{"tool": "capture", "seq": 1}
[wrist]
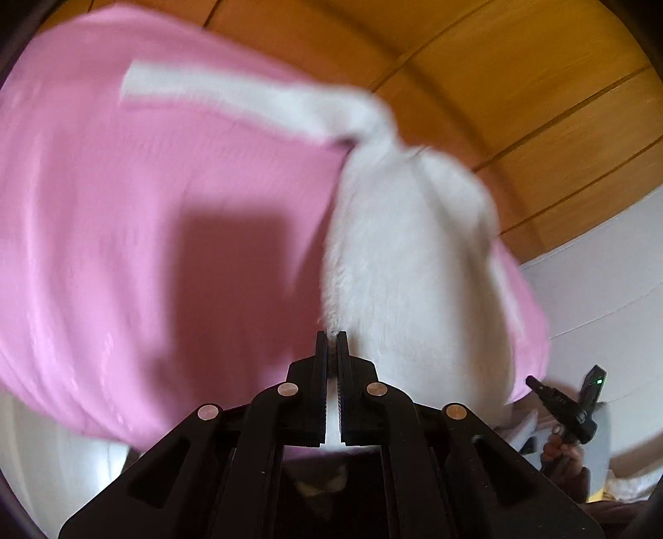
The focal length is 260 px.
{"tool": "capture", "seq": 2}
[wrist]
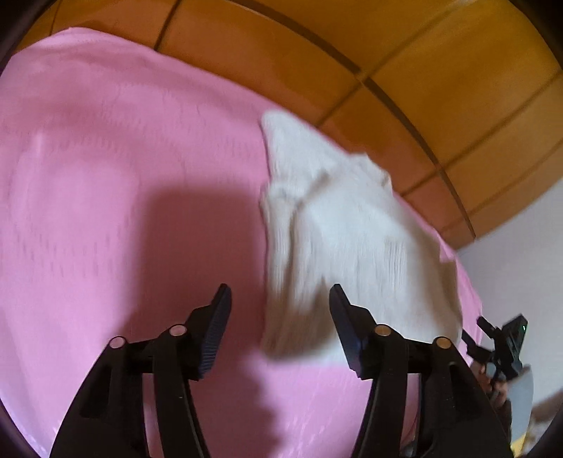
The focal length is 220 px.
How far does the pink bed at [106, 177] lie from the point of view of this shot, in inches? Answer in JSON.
{"answer_in": 4}
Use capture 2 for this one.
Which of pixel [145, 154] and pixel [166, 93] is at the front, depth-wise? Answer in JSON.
{"answer": "pixel [145, 154]"}
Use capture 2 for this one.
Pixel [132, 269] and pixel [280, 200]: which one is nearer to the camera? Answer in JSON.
{"answer": "pixel [132, 269]"}
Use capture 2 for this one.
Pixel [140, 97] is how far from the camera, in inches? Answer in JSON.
{"answer_in": 6}
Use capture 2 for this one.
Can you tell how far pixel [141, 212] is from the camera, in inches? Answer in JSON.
{"answer_in": 5}
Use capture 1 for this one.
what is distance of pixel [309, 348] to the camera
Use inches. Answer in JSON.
{"answer_in": 7}
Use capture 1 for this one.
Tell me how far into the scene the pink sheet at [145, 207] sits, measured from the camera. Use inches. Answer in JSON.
{"answer_in": 5}
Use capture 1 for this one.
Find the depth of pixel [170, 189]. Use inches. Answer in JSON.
{"answer_in": 5}
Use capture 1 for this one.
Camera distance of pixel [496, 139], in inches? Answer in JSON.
{"answer_in": 20}
